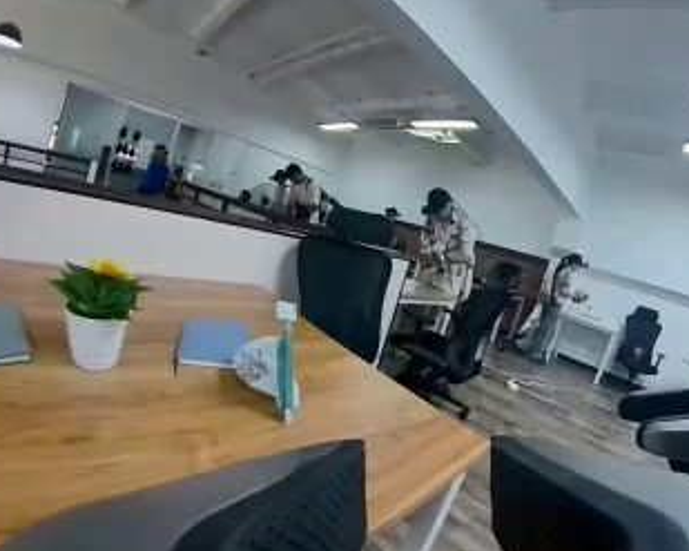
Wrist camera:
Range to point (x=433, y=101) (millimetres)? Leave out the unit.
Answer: 4478
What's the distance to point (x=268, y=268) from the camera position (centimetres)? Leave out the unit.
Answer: 131.6
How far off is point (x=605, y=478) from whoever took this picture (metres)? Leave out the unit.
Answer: 0.058
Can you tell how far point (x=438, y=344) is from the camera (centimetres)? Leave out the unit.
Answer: 201.4
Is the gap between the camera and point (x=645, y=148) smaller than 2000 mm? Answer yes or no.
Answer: No.
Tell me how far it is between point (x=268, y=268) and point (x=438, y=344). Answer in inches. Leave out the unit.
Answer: 47.3
